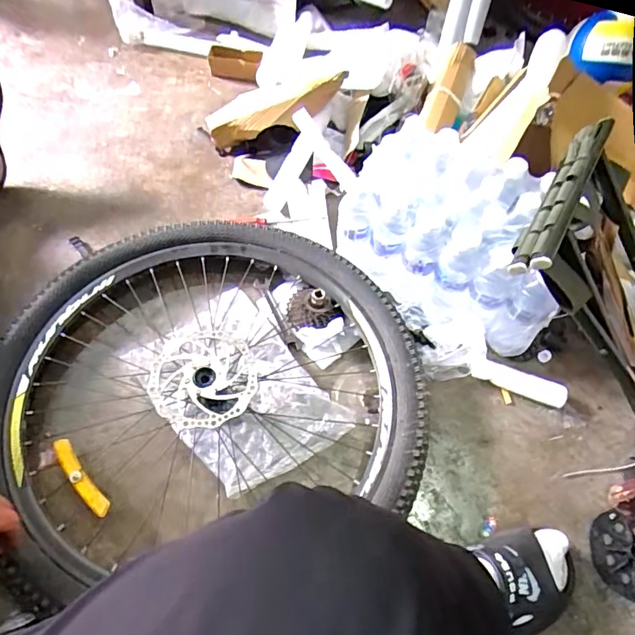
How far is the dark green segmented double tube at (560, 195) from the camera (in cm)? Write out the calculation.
Edges: (593, 124), (525, 271)
True span ≈ 22.7 cm
Span in pixels = √((593 − 525)² + (271 − 124)²) = 162 px
Focal length ≈ 490 px
Depth = focal length × true span / span in pixels = 490 × 22.7 / 162 = 68.7 cm
